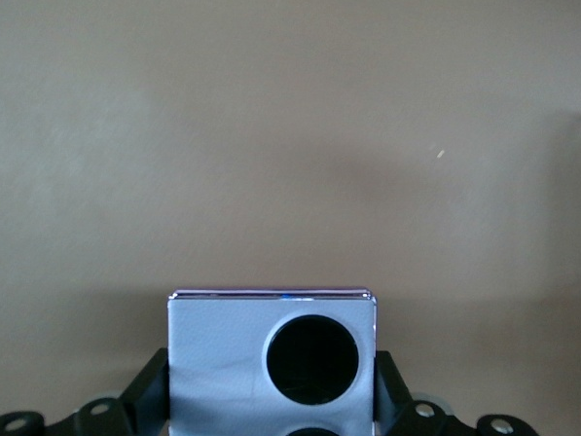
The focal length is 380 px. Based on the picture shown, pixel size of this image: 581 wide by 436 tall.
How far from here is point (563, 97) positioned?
0.297 meters

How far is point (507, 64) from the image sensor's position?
0.920ft

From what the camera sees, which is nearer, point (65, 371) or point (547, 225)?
point (65, 371)

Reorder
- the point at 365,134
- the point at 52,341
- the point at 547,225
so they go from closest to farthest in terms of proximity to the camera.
the point at 52,341
the point at 365,134
the point at 547,225

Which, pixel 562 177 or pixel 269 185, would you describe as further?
pixel 562 177

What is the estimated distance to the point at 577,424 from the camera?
0.287m

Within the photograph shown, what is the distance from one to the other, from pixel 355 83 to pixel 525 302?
20.4cm

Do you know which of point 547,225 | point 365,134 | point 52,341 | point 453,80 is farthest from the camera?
point 547,225

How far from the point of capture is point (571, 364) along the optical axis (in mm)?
288

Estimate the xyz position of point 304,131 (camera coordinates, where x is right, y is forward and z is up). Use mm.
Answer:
(8, 229, 52)

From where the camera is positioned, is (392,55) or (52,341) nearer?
(52,341)

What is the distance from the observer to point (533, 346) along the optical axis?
27.7 cm

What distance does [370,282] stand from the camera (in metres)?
0.238

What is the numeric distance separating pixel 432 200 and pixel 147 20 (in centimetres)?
20.5

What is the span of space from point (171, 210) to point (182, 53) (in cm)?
8.8

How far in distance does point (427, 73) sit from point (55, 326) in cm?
27.0

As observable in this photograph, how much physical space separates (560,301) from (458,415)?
12.2 centimetres

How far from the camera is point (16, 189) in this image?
18.3cm

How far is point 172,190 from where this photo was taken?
8.06 inches

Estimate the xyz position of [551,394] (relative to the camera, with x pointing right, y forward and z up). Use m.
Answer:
(0.199, 0.281, -0.135)

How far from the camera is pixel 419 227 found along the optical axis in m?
0.251

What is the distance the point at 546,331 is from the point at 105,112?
33.5cm

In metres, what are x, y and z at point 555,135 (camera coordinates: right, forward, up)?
(0.210, 0.293, 0.065)
